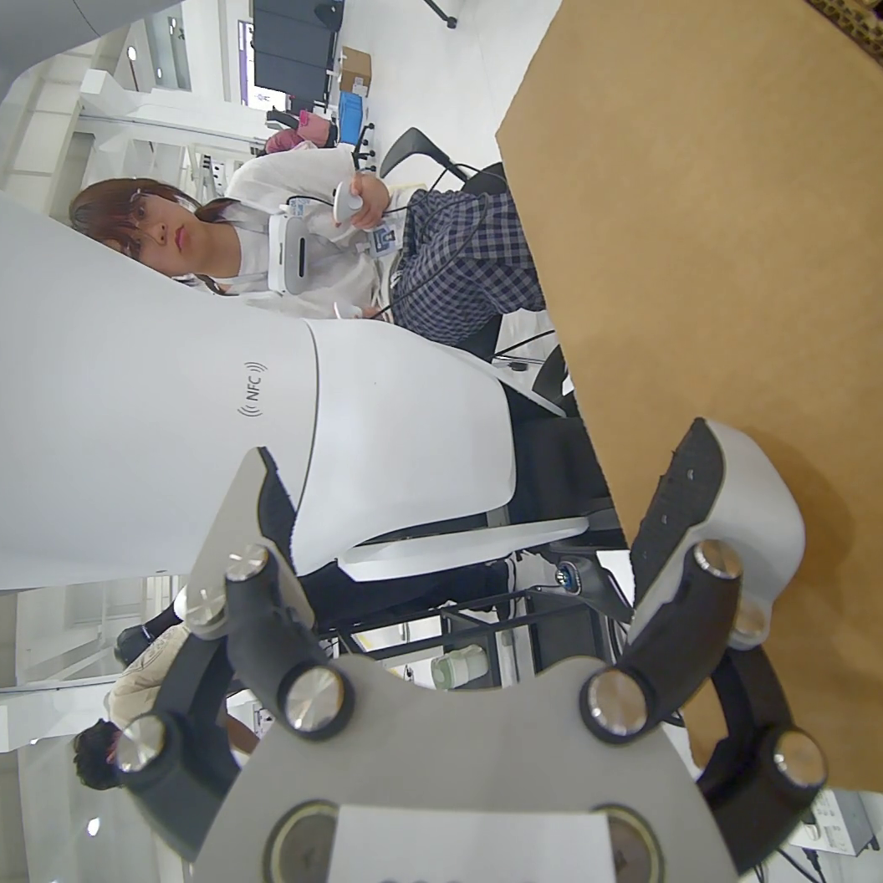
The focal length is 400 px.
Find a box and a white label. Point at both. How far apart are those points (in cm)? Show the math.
Box: at (353, 63), depth ≈ 341.0 cm
White label: at (380, 844), depth ≈ 4.3 cm
Offset in the image plane ≈ 353.8 cm
Depth offset = 341.0 - 4.3 = 336.7 cm
Distance = √(offset in the image plane² + depth offset²) = √(353.8² + 336.7²) = 488.4 cm
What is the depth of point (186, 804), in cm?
5.2
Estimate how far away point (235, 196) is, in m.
0.777
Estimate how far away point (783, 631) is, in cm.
10.2
